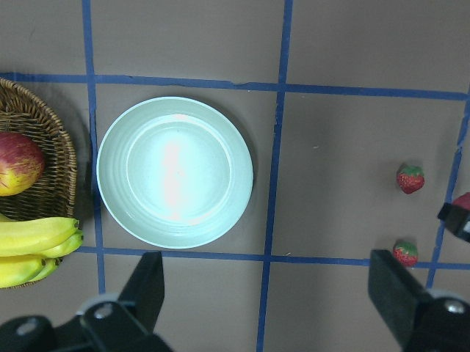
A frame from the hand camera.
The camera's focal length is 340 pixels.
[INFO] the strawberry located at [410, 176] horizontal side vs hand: right
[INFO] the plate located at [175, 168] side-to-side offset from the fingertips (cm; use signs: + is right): -10.4
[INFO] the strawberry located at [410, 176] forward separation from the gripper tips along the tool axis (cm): 27.8
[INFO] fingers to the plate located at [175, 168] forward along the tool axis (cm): 29.1
